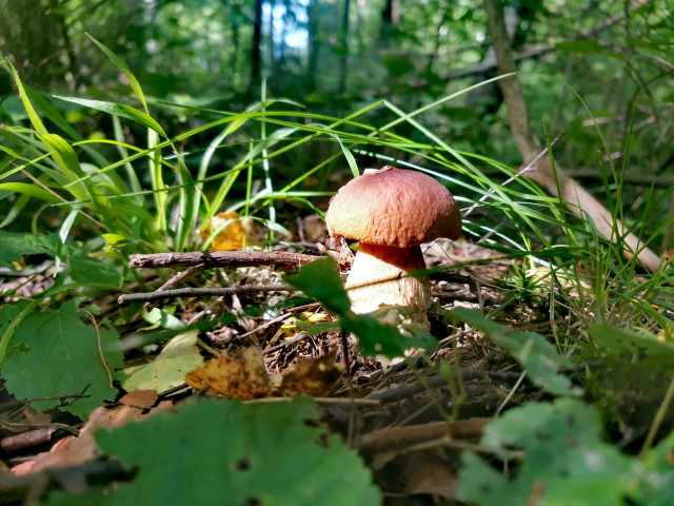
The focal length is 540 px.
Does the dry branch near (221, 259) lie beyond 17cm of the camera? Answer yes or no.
Yes.

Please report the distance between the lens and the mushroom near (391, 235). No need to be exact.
32cm.

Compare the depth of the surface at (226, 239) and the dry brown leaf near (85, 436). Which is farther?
The surface at (226, 239).

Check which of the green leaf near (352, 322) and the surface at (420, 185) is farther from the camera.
The surface at (420, 185).

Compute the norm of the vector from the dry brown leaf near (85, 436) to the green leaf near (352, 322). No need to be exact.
14cm.

